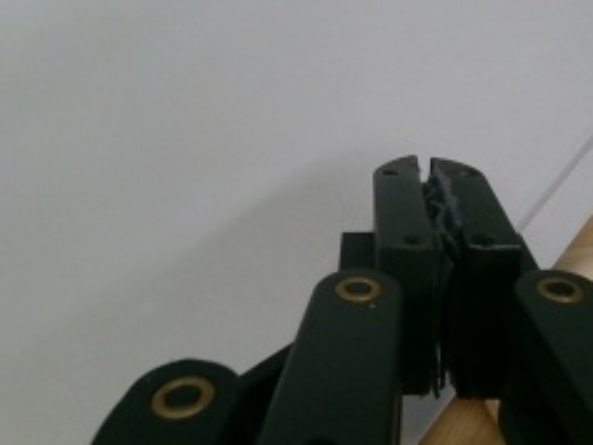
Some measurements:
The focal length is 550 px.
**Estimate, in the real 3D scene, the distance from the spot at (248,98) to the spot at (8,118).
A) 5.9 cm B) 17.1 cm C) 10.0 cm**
A

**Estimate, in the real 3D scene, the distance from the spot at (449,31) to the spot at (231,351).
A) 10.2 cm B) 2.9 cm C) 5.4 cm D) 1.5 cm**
A

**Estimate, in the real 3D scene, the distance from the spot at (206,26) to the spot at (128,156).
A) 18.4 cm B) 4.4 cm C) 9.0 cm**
B

